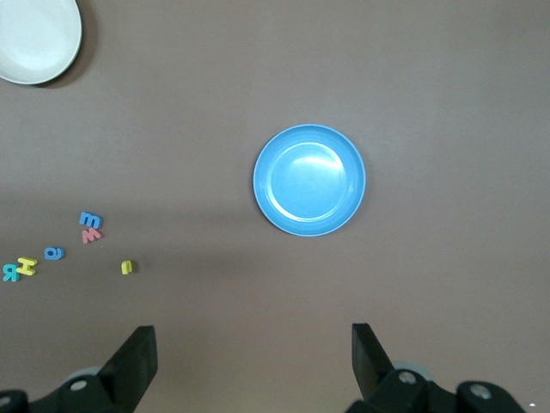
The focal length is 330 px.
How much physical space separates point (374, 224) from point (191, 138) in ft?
1.214

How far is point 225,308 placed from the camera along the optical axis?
0.639 meters

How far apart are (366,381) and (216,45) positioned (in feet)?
1.959

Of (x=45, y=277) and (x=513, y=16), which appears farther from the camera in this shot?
(x=45, y=277)

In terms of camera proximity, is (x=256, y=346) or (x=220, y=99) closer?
(x=220, y=99)

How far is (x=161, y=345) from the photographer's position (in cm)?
65.0

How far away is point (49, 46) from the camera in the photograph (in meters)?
0.587

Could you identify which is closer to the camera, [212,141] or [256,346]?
[212,141]

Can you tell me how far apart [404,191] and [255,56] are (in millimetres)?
361

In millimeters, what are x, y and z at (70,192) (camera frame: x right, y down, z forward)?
(-389, -29, 620)

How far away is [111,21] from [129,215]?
0.347 meters

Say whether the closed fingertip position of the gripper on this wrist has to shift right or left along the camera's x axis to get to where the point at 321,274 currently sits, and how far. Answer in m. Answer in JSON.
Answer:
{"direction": "right", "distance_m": 0.095}

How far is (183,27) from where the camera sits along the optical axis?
1.913ft

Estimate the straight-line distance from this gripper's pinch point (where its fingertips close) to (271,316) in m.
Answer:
0.497

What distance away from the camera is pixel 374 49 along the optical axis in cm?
58.0

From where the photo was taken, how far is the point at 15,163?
616 millimetres

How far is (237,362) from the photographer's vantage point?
65.0 centimetres

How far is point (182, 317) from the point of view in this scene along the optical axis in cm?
64.3

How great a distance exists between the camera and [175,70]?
0.592 metres

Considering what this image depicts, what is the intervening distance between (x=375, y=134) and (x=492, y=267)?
1.095ft

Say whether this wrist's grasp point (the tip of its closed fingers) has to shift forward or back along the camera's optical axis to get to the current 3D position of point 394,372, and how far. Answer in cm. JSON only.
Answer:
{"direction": "back", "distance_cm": 5.6}

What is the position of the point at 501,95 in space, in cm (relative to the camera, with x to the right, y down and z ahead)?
(39.7, -19.9, 58.3)

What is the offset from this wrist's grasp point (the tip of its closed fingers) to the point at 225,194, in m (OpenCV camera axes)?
(-0.084, -0.085, 0.451)

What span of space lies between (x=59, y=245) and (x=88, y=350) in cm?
21.6

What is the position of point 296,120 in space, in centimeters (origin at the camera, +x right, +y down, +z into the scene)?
(3.4, -15.7, 59.7)
